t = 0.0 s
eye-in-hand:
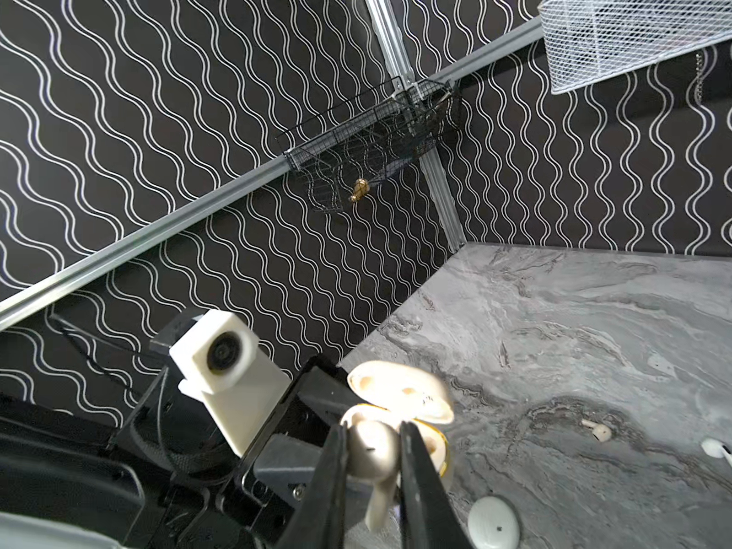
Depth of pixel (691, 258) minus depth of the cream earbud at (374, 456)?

0.397m.

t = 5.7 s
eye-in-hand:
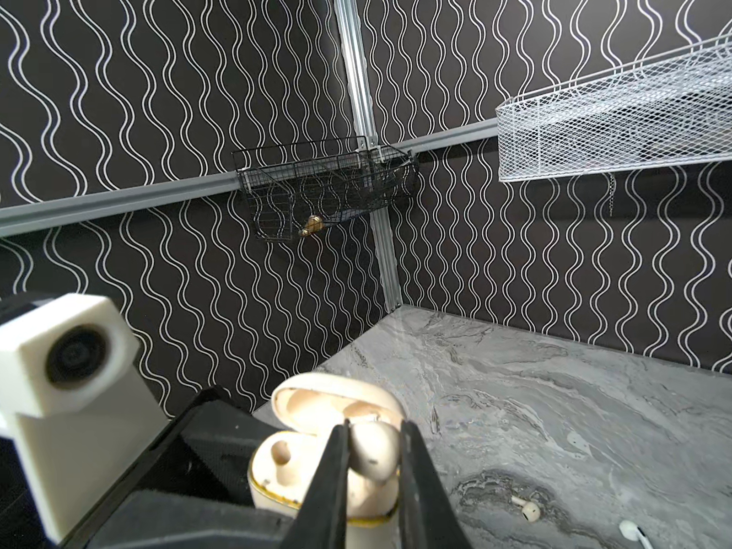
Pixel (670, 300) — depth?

0.491m.

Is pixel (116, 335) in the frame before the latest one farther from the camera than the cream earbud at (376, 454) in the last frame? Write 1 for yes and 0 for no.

1

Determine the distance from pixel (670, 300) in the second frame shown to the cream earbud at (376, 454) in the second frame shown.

0.641m.

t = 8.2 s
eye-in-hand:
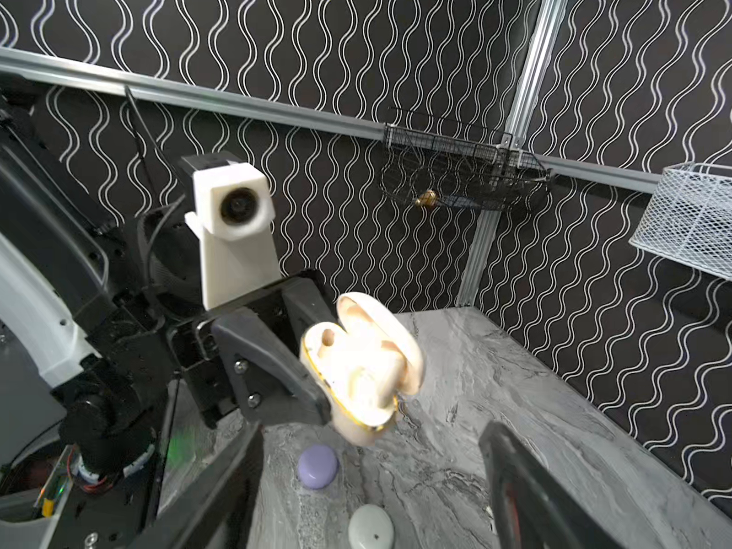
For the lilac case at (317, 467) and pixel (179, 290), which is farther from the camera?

The lilac case at (317, 467).

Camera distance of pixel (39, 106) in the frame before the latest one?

0.393m.

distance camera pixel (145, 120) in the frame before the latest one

0.470m.

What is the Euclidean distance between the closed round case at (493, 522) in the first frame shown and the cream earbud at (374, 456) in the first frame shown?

0.315m.

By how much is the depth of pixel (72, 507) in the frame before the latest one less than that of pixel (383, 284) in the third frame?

0.686m.

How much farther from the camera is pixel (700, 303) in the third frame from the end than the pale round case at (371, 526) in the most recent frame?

0.075m.

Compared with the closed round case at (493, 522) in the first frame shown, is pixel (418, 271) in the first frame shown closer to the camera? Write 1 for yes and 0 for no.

0

